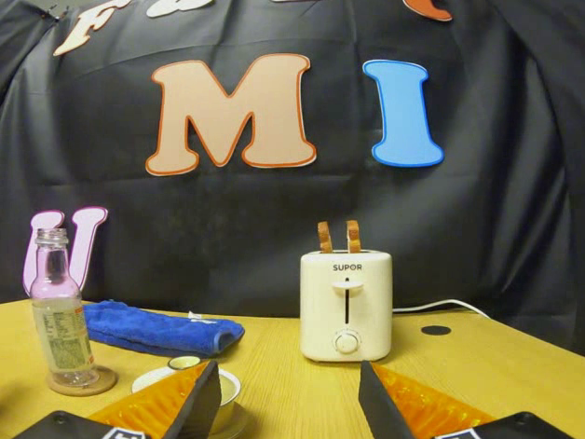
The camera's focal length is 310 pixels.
Q: Depth of the surface at x=439, y=120 from the viewer? Tell me briefly.
A: Roughly 614 mm from the viewpoint.
Q: Please determine whether the surface at x=342, y=257 is closer to the camera than the surface at x=301, y=230. (Y/N)
A: Y
Q: For this image, determine the depth of the surface at x=215, y=66. Tell me briefly.
A: Looks like 632 mm.
Q: Please determine whether the surface at x=274, y=412 is closer to the camera than the surface at x=194, y=231. (Y/N)
A: Y
Q: Straight-line distance, the surface at x=301, y=230 to the surface at x=353, y=36? Tell me briefly.
A: Just about 581 mm.
Q: i need the depth for the surface at x=353, y=36
Tell me briefly.
A: 625 mm from the camera.
Q: Roughly how far is the surface at x=342, y=257 from the surface at x=274, y=412 in the actual scene? Tell me briefly.
A: Approximately 227 mm.
